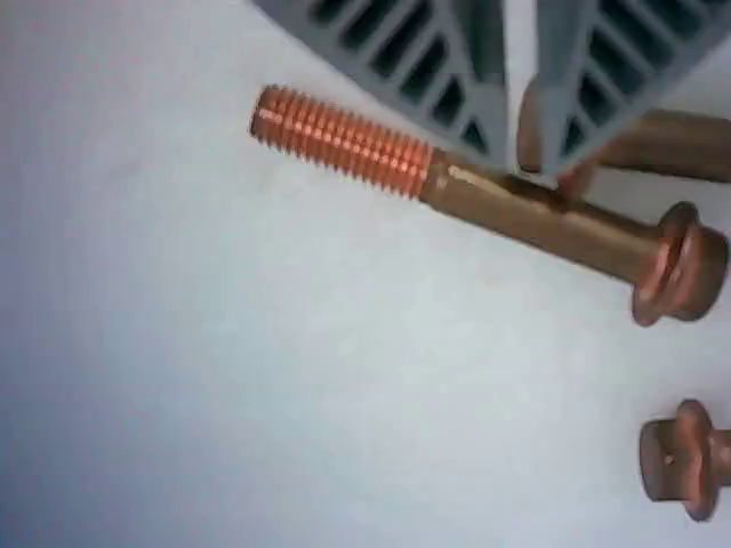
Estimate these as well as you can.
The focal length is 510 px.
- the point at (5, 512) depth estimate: 163 mm
